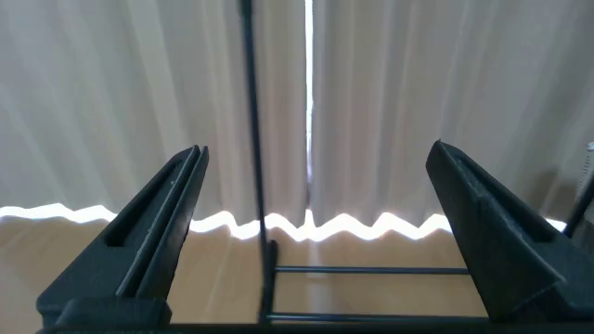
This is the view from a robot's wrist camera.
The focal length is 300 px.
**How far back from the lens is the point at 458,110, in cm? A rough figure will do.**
86 centimetres

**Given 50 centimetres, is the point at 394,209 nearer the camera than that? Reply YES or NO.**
NO

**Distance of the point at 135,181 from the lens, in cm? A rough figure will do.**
108 centimetres

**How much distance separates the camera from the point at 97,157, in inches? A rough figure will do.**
41 inches

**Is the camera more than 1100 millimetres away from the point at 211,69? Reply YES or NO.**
NO

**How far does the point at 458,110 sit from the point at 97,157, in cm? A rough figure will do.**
116 centimetres

